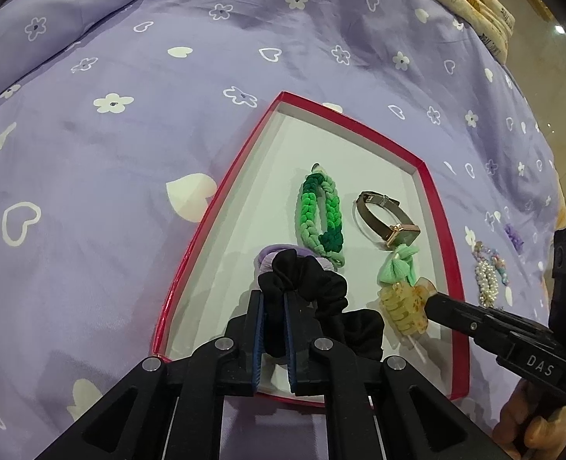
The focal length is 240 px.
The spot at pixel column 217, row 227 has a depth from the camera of fifteen centimetres.
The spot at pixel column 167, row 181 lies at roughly fifteen centimetres from the camera.
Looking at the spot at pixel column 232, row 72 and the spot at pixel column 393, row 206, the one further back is the spot at pixel column 232, row 72.
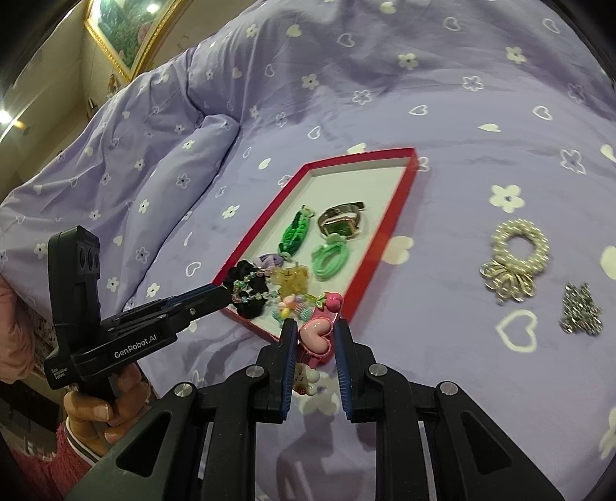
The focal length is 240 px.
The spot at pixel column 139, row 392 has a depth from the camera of fourteen centimetres.
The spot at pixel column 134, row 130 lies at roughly fifty-eight centimetres from the camera.
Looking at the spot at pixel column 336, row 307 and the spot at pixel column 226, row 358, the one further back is the spot at pixel column 226, row 358.
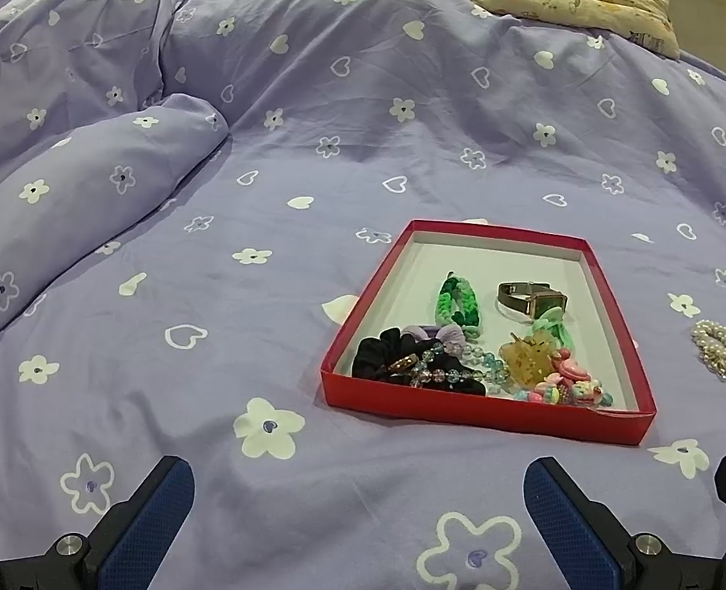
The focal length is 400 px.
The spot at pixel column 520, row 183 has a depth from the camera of fifty-six centimetres.
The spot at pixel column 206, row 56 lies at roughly sixty-six centimetres from the camera.
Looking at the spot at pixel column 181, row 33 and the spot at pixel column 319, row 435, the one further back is the spot at pixel column 181, row 33.
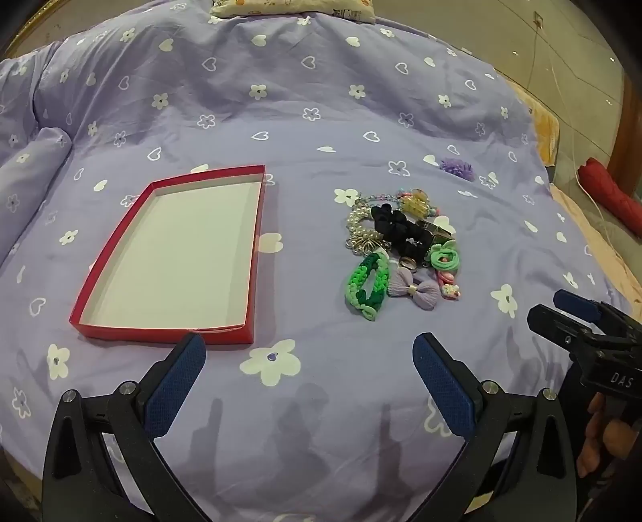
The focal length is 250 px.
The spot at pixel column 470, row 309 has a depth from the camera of twenty centimetres.
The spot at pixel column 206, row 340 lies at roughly eighteen centimetres from the camera.
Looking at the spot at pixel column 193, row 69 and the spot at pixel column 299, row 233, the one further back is the spot at pixel column 193, row 69.
